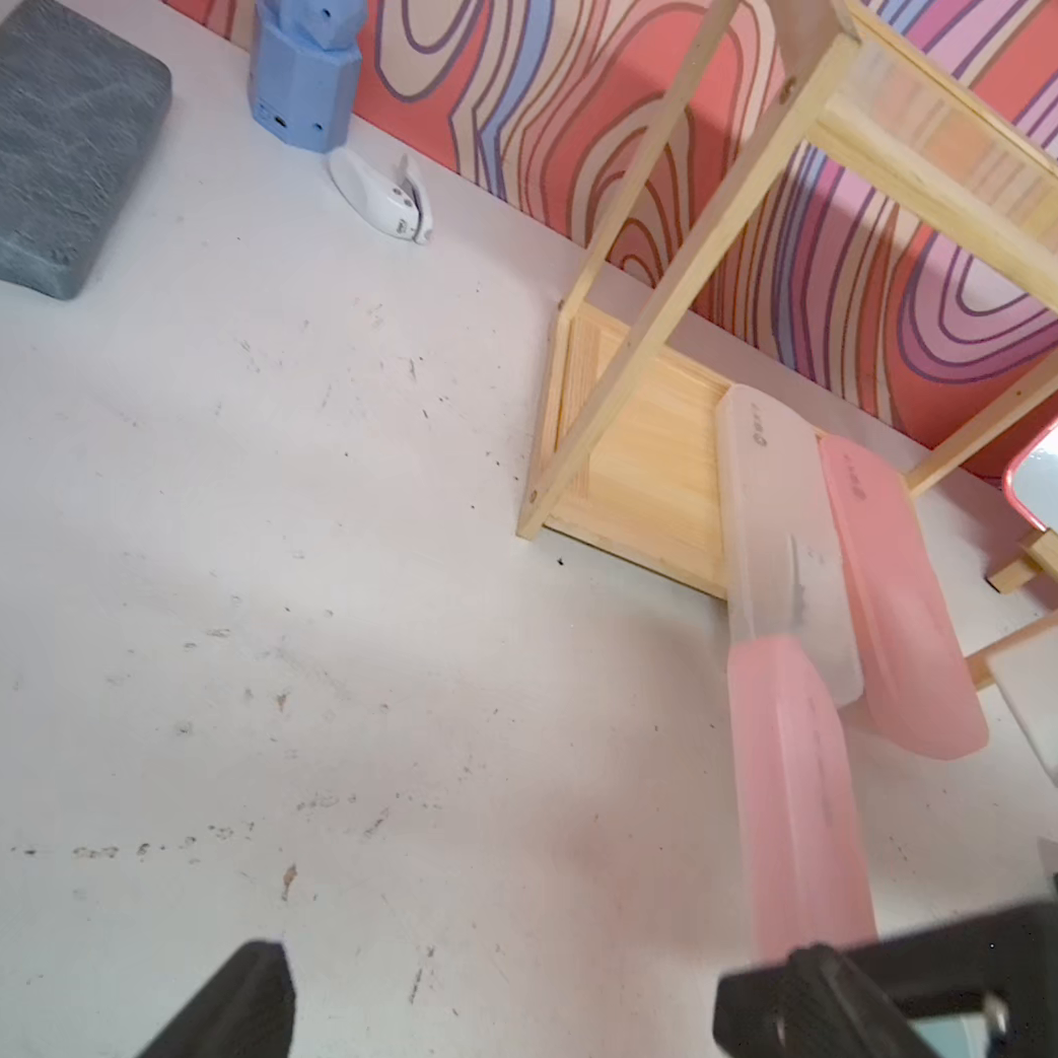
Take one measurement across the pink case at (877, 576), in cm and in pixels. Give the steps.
Real size ≈ 21.5 cm
Edge pixels: (828, 434), (940, 758)
Size in pixels = √((940 − 828)² + (758 − 434)²) = 343 px
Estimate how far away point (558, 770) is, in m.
0.305
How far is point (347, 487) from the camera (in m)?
0.329
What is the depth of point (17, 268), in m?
0.290
